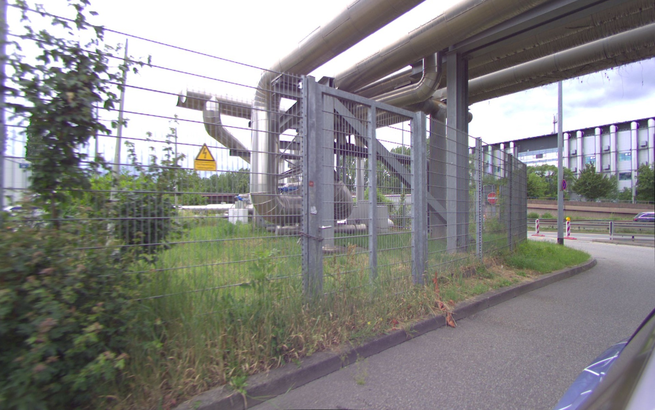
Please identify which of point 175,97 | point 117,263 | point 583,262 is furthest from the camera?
point 583,262

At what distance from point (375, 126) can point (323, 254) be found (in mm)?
3837

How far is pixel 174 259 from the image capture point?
688 centimetres

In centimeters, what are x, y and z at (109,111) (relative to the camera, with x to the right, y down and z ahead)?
(-166, -67, 264)

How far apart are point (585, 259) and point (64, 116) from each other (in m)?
11.3

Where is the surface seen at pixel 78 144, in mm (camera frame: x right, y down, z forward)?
(-2043, -457, 2827)

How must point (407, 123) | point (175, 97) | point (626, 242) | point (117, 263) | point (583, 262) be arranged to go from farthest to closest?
point (626, 242), point (583, 262), point (117, 263), point (407, 123), point (175, 97)

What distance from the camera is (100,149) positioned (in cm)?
260

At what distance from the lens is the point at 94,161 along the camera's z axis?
252 cm

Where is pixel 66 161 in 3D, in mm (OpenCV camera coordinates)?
(-1987, -295, 2624)

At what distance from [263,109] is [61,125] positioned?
159 cm

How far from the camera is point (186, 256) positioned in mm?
7541

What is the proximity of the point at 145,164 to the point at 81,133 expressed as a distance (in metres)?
0.49

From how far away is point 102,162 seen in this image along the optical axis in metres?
2.63

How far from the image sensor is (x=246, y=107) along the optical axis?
3.16 m

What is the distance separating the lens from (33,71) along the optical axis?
2.20 meters

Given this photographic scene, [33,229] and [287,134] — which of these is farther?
[287,134]

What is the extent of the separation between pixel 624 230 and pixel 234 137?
34605 mm

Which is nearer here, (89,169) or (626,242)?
(89,169)

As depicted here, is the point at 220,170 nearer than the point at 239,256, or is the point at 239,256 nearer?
the point at 220,170

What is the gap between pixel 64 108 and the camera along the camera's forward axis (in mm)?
2225

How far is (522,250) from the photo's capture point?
30.0ft

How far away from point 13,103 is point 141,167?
85cm
